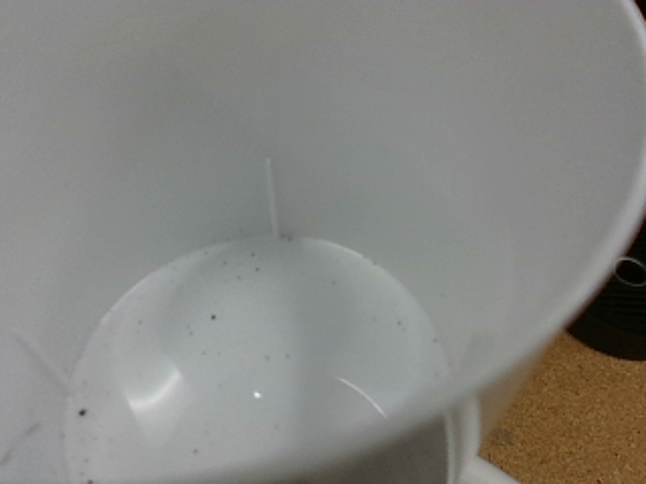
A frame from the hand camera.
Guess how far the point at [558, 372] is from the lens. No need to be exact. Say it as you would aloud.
Forty-three centimetres.
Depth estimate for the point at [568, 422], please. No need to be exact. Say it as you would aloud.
Forty-one centimetres.
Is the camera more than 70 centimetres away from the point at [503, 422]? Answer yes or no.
No.
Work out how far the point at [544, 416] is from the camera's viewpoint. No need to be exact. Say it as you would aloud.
Forty-one centimetres.
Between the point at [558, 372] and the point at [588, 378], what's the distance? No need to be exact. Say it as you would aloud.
Two centimetres.
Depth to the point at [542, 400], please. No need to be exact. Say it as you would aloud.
Forty-one centimetres.
